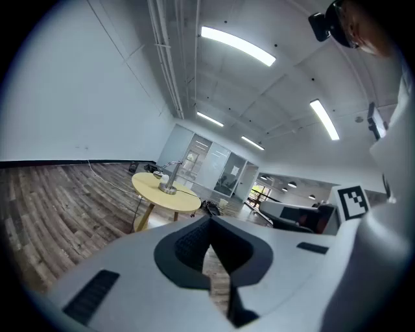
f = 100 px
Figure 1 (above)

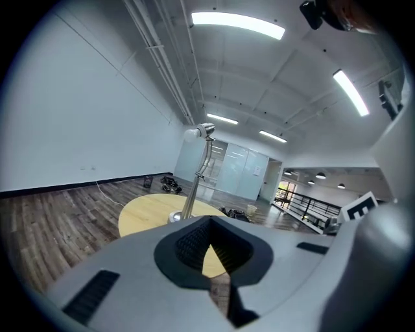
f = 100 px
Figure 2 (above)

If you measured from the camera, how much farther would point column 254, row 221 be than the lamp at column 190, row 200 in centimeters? About 184 centimetres.
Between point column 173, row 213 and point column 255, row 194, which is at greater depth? Point column 255, row 194.
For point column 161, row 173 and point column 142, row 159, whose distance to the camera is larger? Point column 161, row 173.
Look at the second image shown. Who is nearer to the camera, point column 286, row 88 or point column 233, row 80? Point column 286, row 88.
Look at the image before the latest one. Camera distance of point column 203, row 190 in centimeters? About 438 centimetres.
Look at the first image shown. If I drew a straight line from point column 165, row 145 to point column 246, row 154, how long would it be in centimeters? About 439 centimetres.
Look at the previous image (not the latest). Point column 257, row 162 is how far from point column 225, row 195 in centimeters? About 268 centimetres.
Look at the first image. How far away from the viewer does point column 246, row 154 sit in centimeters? About 532 centimetres.
